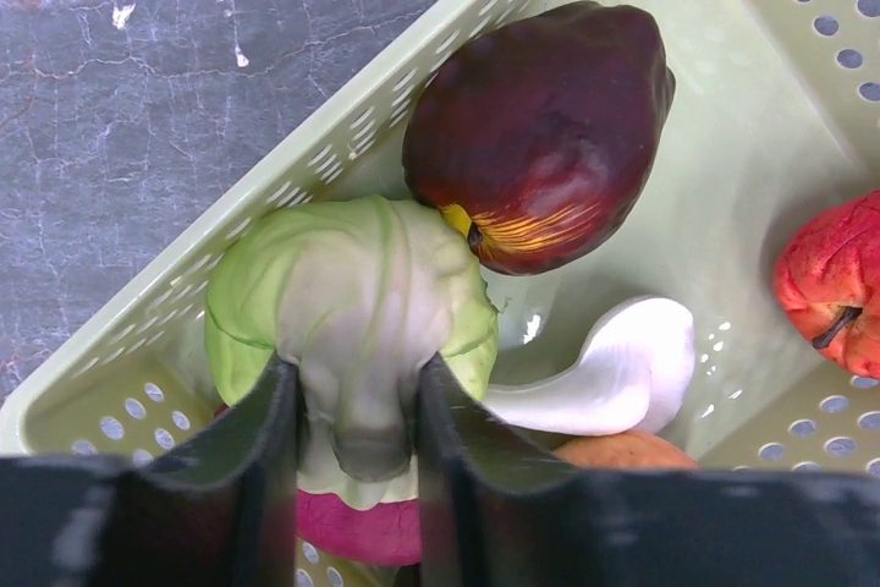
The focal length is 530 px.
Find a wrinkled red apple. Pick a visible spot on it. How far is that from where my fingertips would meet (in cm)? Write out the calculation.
Where the fingertips would meet: pixel (363, 361), depth ≈ 14.9 cm
Wrinkled red apple: pixel (543, 107), depth ≈ 14.0 cm
Forward = object depth - fingertip depth = 14.0 - 14.9 = -0.9 cm
Right of the fingertips ≈ 4.8 cm
Down from the fingertips ≈ -6.9 cm
Total distance = √(forward² + right² + down²) = √((-0.9)² + 4.8² + (-6.9)²) = 8.5 cm
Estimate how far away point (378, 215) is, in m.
0.14
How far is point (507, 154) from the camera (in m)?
0.14
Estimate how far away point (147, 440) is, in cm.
17.0
